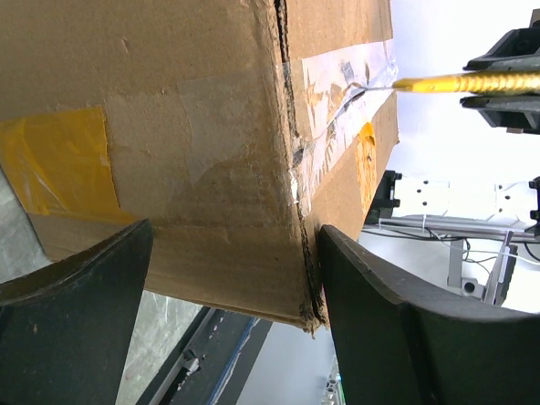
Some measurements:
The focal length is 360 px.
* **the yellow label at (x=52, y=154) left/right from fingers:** left by 0.090 m
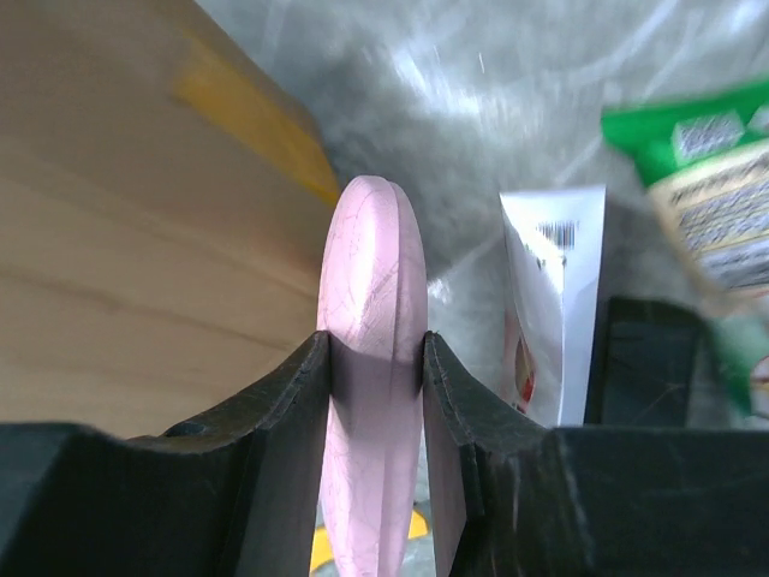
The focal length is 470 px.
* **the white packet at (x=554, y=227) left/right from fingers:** right by 0.067 m
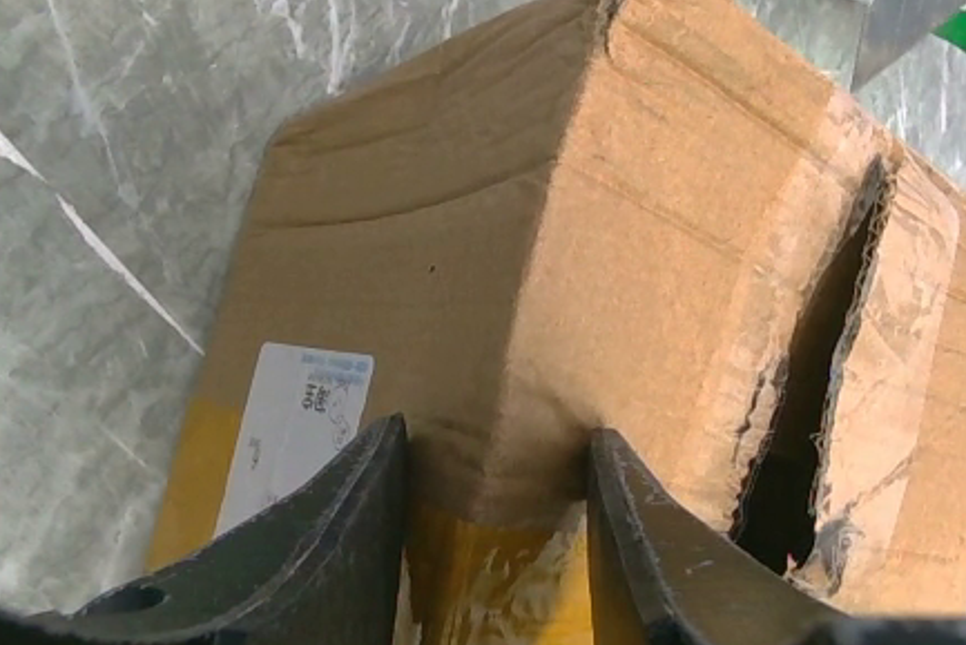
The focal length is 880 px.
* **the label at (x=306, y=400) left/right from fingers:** left by 0.043 m
